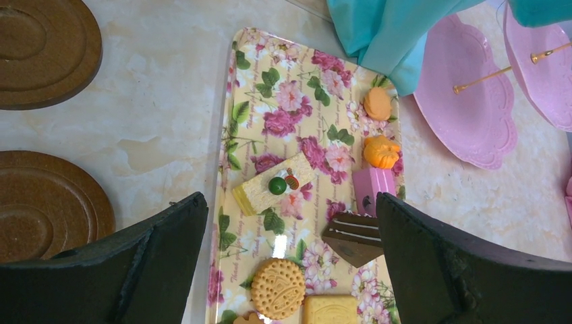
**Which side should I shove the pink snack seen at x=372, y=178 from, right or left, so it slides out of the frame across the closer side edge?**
left

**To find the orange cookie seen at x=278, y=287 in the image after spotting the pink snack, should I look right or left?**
left

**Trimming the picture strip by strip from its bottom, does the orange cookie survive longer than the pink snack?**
no

